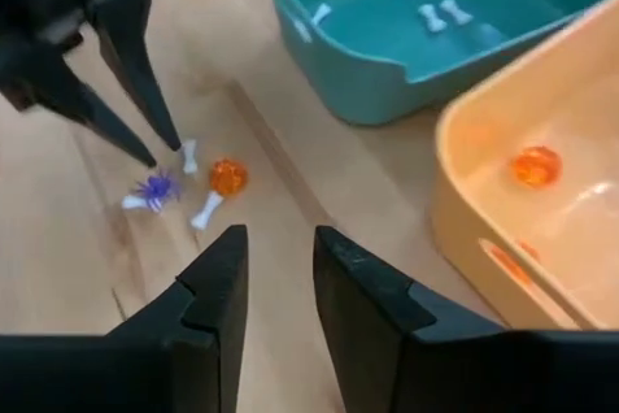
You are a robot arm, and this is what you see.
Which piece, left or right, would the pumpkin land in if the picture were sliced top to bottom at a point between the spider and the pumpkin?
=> Right
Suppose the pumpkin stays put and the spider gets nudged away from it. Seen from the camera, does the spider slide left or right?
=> Left
